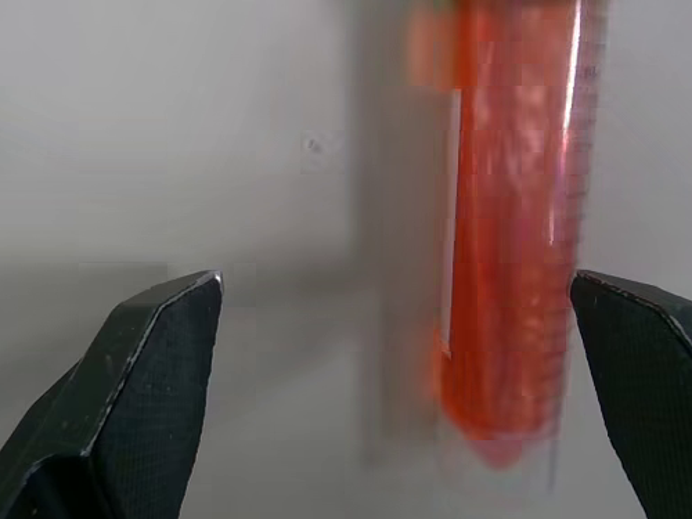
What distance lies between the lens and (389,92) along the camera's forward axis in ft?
0.369

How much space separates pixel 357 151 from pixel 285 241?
0.94 inches

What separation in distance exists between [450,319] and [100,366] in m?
0.078

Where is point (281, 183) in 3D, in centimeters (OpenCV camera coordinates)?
(-1.3, -1.5, 11.1)

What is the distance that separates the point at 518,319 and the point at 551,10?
60mm

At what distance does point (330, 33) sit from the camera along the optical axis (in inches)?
4.18

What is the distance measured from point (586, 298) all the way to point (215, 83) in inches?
3.11

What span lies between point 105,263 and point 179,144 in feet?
0.087

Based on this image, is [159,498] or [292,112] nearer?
[159,498]

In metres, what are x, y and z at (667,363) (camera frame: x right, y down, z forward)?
(0.042, 0.014, 0.072)

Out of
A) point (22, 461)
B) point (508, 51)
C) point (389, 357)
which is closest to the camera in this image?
point (22, 461)

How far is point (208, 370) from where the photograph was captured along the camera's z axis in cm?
9.8

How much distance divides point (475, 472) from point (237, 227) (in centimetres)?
8.9

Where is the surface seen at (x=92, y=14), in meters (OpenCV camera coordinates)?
(-0.045, -0.043, 0.094)

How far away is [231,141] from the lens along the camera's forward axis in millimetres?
106

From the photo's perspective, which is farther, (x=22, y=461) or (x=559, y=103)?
(x=559, y=103)

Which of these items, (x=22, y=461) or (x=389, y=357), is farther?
(x=389, y=357)

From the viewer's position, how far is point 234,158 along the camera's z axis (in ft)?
0.349

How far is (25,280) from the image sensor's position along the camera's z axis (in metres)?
0.100

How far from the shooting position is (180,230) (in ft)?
0.349

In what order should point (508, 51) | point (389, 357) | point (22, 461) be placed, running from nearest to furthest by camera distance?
point (22, 461), point (508, 51), point (389, 357)

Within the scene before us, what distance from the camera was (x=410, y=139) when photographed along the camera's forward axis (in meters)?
0.116

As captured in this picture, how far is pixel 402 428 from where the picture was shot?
0.134 metres
